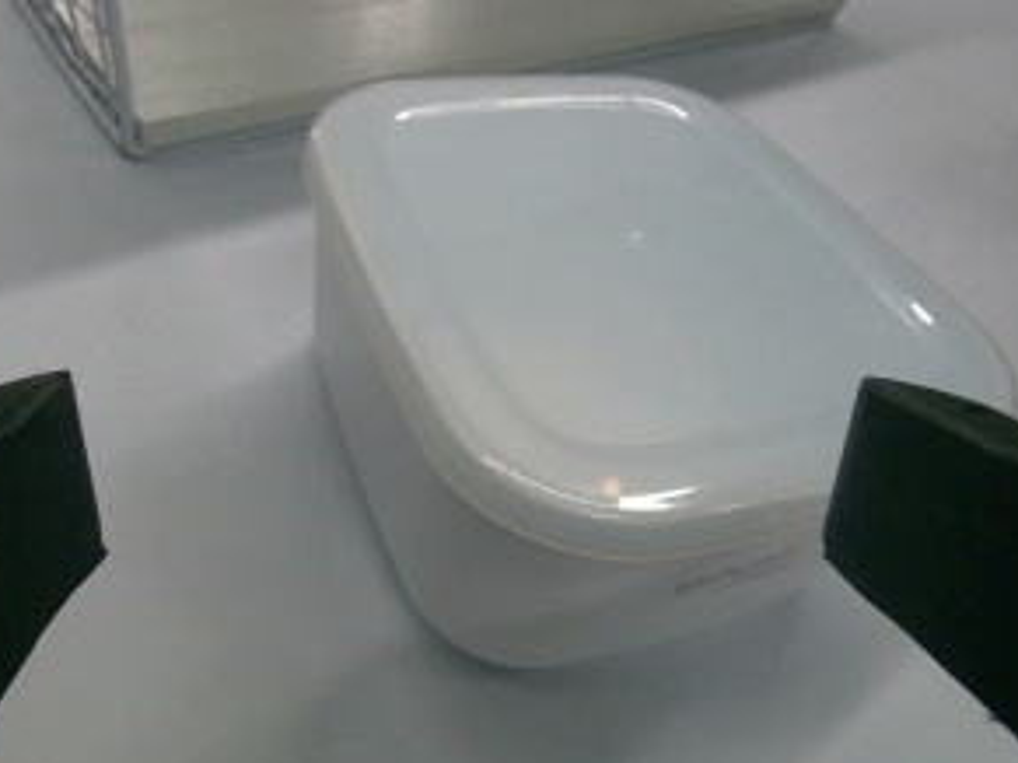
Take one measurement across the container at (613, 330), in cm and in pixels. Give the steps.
Actual size ~ 13.2 cm
Edges: (576, 77), (741, 613)
Size in pixels = sqrt((741 - 576)**2 + (613 - 77)**2) = 561 px
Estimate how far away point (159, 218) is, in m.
0.235
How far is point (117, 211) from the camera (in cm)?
23.4
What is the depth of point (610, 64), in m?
0.345
